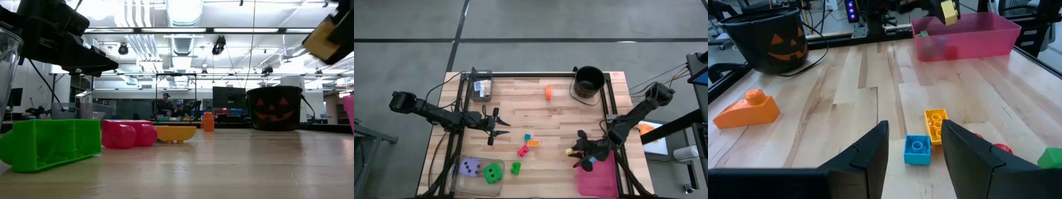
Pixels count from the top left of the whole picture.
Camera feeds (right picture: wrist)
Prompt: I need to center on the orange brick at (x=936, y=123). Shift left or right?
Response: right

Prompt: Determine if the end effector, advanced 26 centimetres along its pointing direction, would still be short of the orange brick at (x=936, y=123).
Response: no

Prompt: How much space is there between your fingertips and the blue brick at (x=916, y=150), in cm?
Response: 13.4

